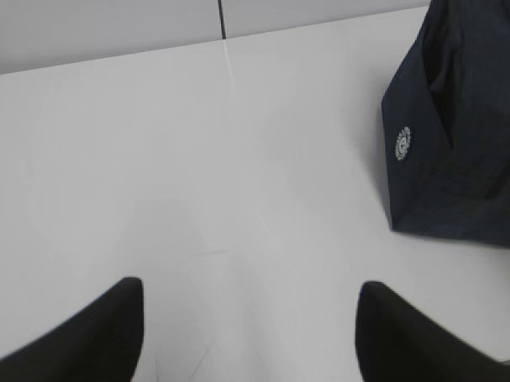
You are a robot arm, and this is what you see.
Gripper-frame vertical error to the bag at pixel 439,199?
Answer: 4.9 centimeters down
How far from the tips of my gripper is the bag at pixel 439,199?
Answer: approximately 25.7 centimeters
